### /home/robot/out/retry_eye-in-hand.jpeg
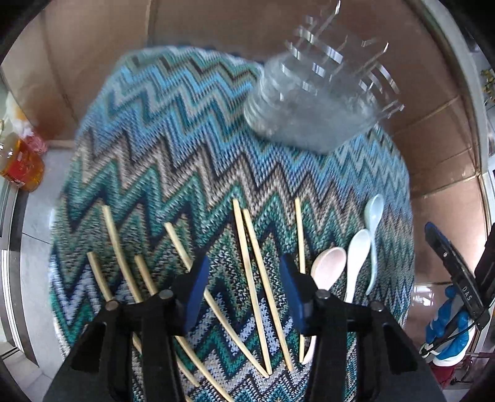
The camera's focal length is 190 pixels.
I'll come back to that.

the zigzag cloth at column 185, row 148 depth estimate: 173 mm
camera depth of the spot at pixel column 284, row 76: 126 mm
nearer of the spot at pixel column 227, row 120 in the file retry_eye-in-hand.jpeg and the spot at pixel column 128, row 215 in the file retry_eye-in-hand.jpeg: the spot at pixel column 128, row 215 in the file retry_eye-in-hand.jpeg
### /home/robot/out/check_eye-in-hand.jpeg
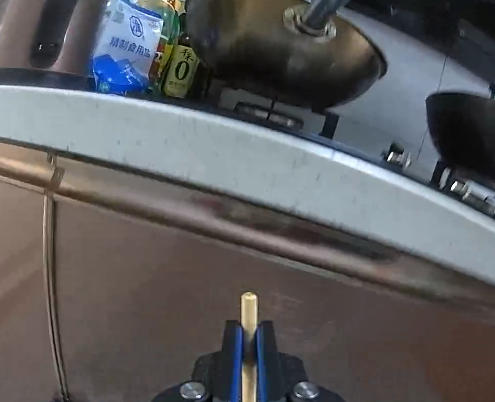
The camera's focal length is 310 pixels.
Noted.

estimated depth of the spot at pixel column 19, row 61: 236 mm
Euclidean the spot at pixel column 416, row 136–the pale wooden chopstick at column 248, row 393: 804 mm
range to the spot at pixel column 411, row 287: 212 mm
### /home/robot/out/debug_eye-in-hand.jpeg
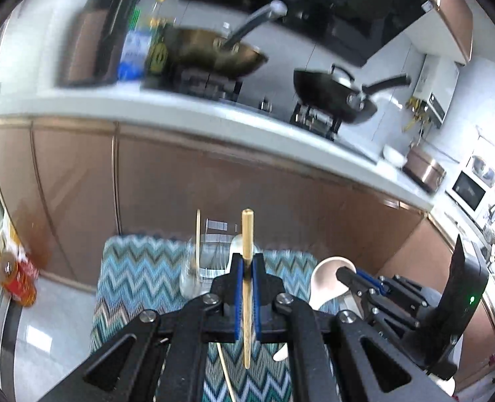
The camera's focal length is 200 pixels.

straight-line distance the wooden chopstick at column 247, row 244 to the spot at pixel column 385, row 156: 1287 mm
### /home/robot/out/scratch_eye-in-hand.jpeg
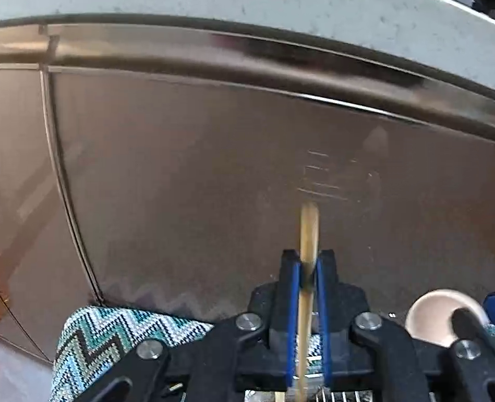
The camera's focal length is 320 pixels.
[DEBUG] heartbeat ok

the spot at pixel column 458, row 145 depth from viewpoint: 184 mm
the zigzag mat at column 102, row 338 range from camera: 296 mm
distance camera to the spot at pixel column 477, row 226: 226 mm
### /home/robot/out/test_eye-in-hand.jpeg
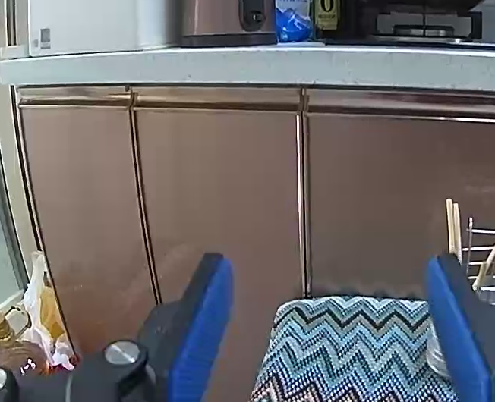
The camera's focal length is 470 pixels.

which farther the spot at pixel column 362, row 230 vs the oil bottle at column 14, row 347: the oil bottle at column 14, row 347
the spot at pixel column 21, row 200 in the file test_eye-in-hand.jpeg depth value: 942 mm
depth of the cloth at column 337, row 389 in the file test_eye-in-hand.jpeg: 468 mm
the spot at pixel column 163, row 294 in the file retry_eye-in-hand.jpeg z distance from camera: 74 mm
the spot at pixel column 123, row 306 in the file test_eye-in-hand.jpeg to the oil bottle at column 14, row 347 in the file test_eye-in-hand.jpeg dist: 261 mm
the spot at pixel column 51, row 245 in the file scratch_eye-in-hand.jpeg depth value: 301 mm
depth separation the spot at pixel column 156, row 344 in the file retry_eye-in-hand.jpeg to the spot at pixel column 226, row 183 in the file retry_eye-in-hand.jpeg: 134 mm
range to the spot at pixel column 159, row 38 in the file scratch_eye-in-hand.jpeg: 168 mm
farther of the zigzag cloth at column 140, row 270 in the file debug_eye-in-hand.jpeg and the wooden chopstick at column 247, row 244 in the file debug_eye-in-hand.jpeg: the zigzag cloth
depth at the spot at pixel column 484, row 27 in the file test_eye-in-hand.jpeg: 929 mm
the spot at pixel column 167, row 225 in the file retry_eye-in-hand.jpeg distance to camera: 152 mm
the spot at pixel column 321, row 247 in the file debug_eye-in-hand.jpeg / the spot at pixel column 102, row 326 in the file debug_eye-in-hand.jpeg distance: 645 mm
